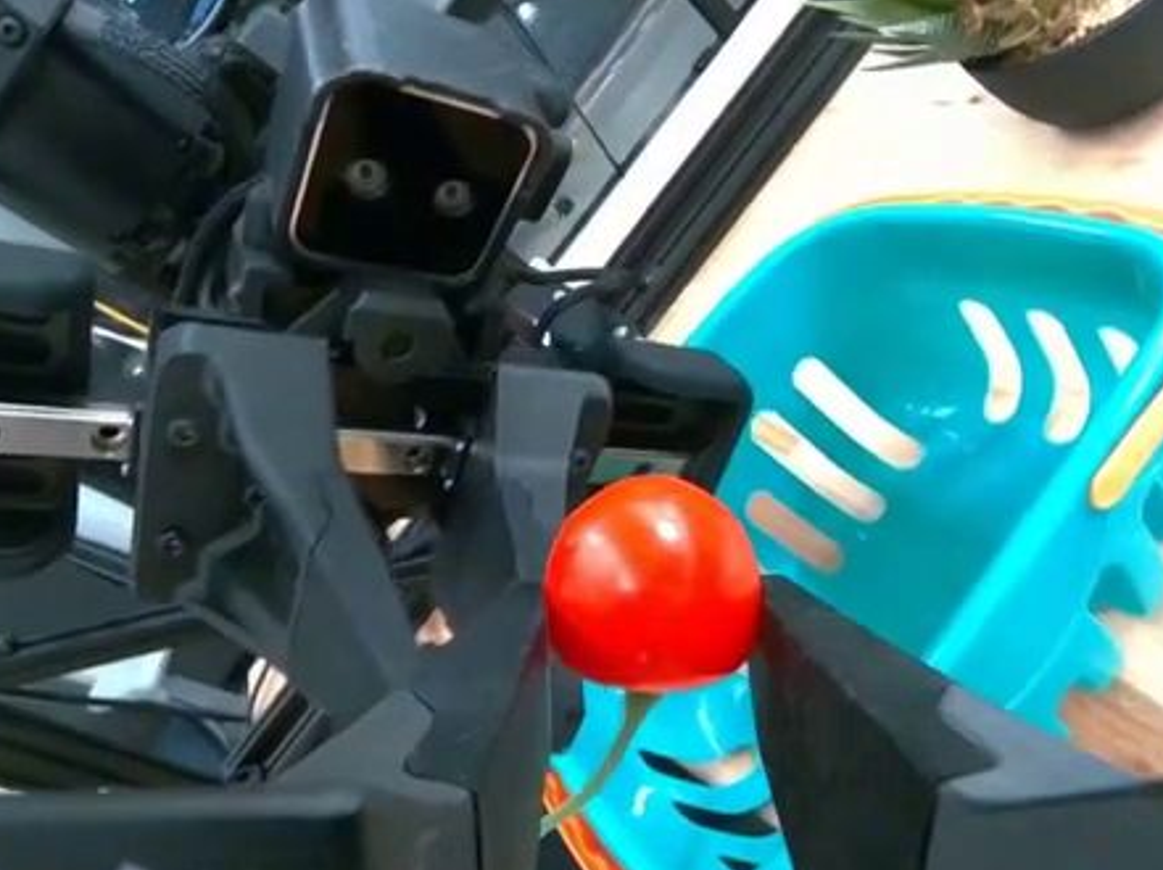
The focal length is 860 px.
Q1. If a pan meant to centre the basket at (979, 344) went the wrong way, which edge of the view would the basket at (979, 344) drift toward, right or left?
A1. Right

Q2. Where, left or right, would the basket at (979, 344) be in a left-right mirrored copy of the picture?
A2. Left

